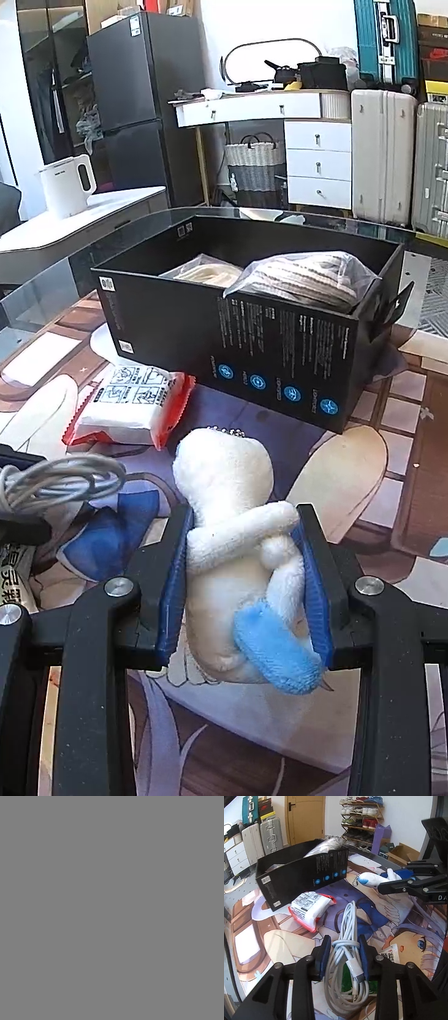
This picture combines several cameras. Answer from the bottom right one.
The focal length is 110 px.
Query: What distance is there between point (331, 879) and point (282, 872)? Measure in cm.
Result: approx 10.4 centimeters
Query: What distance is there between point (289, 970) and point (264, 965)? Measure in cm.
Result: approx 8.5 centimeters
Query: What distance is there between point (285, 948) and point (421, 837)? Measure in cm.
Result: approx 164.7 centimeters
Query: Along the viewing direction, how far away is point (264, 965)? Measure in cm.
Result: Somewhere near 10.8 centimeters.
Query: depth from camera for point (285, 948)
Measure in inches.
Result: Its depth is about 5.1 inches.
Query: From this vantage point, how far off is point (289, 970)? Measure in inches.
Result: 2.6 inches, roughly.
